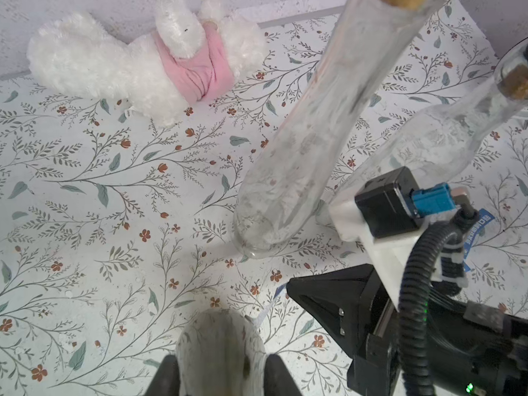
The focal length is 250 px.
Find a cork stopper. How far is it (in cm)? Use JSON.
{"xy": [519, 85], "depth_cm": 14.7}
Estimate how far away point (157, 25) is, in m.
0.282
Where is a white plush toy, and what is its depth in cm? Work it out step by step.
Position in the image: (181, 65)
Edge pixels: (41, 82), (266, 46)
Span in the image = sqrt((266 - 41)^2 + (82 - 46)^2) = 228 px
Actual span ≈ 29.9 cm
Distance = focal length * actual span / span in the image = 250 * 29.9 / 228 = 32.8 cm
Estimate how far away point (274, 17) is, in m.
0.505
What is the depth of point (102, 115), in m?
0.416
